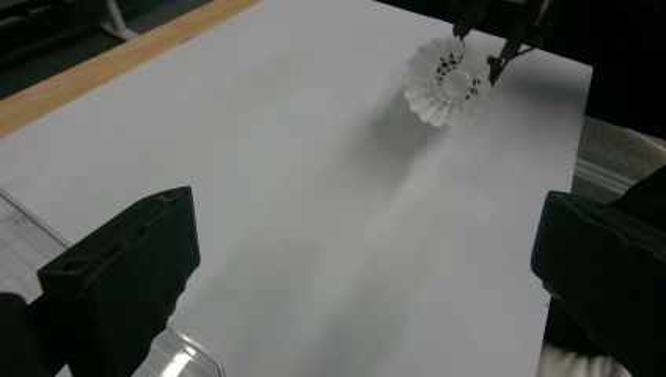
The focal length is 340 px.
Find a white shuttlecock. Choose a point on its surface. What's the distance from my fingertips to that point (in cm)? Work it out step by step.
Where the fingertips would meet: pixel (362, 211), depth ≈ 11.4 cm
White shuttlecock: pixel (446, 84), depth ≈ 30.1 cm
Forward = object depth − fingertip depth = 30.1 − 11.4 = 18.7 cm
Right of the fingertips ≈ 9.1 cm
Down from the fingertips ≈ -10.0 cm
Total distance = √(forward² + right² + down²) = √(18.7² + 9.1² + (-10.0)²) = 23.1 cm
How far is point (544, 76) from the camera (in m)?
0.465
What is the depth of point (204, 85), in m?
0.399
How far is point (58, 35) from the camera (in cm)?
151.5
